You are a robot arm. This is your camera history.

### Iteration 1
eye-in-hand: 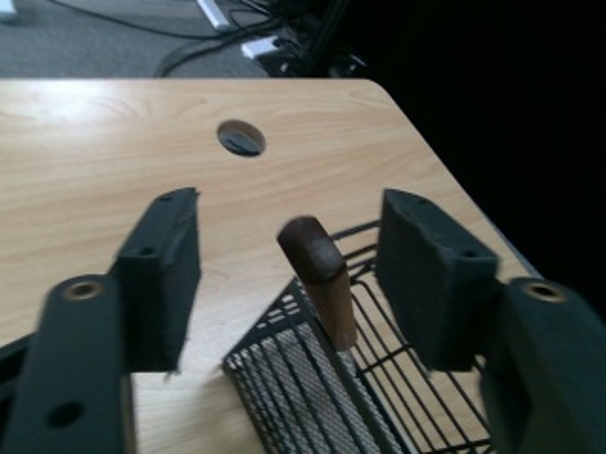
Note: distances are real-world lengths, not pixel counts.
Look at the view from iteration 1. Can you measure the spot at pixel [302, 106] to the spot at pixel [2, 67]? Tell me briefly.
I'd say 1.144 m.

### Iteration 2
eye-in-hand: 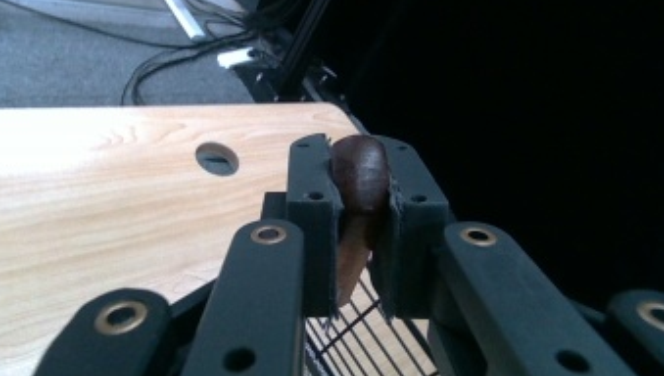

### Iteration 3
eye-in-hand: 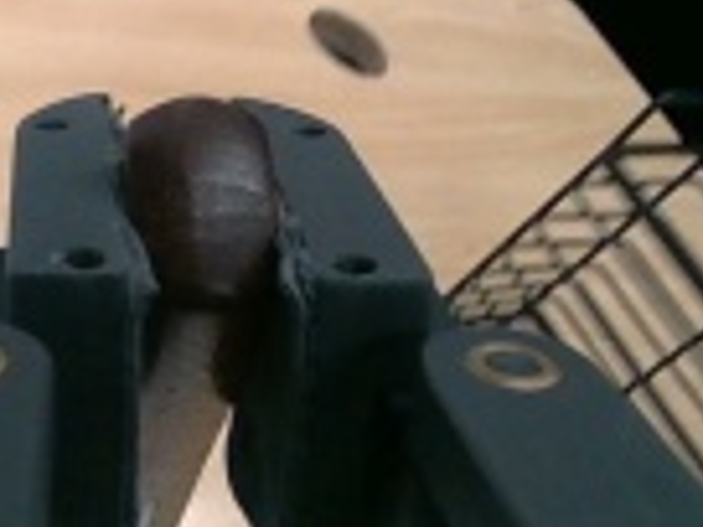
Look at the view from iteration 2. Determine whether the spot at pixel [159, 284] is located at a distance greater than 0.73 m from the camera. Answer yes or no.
No
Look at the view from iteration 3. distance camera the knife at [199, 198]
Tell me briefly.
The knife at [199, 198] sits about 0.093 m away.

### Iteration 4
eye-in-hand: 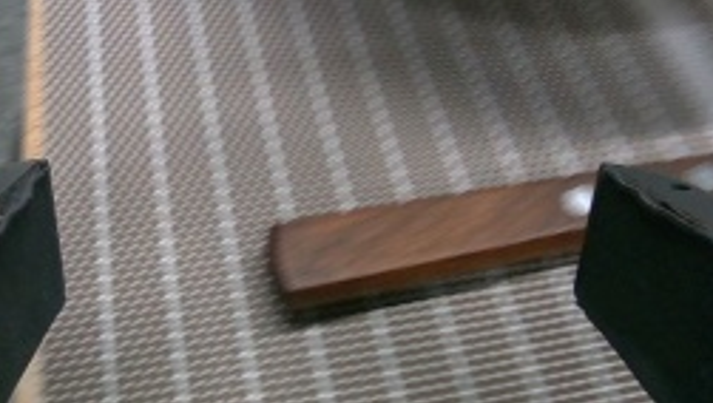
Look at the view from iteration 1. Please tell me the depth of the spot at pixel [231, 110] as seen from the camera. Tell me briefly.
That's 0.412 m.
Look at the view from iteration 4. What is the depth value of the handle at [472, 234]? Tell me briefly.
The handle at [472, 234] sits about 0.121 m away.
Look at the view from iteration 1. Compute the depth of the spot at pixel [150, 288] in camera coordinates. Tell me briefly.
I'd estimate 0.075 m.
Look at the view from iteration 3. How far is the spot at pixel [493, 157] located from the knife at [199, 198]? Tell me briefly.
Estimated: 0.524 m.
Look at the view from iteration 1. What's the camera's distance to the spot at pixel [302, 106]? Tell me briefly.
Roughly 0.465 m from the viewpoint.
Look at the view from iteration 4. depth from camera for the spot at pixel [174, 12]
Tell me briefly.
Around 0.151 m.
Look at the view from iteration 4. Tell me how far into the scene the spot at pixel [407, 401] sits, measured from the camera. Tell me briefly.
0.113 m or so.
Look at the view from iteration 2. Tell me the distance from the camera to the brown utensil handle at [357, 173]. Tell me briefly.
Approximately 0.095 m.
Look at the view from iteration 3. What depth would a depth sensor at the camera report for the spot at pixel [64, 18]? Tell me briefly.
Somewhere near 0.475 m.
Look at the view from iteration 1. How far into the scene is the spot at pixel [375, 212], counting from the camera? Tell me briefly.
Somewhere near 0.412 m.
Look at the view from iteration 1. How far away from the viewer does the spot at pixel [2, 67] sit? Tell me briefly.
It's 1.118 m away.
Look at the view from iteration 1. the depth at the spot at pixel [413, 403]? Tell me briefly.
Maybe 0.295 m.
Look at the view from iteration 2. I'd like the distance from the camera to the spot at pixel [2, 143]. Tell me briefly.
0.355 m, roughly.
